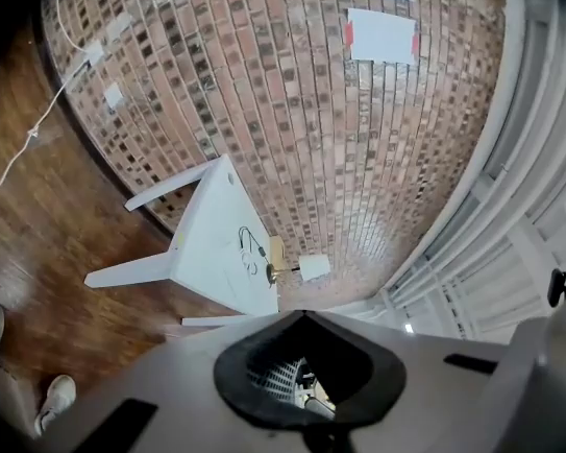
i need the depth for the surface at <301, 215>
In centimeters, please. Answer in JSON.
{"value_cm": 105.3}
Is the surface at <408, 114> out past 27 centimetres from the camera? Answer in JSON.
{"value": true}
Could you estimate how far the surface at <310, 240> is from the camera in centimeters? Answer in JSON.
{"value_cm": 128.2}
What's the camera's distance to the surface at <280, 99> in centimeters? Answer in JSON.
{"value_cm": 54.4}
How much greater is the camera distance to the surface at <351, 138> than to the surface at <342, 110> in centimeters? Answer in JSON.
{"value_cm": 9.6}
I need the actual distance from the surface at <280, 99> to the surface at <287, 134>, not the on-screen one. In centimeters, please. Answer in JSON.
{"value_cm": 15.0}
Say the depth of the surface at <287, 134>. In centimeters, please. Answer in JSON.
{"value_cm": 65.6}
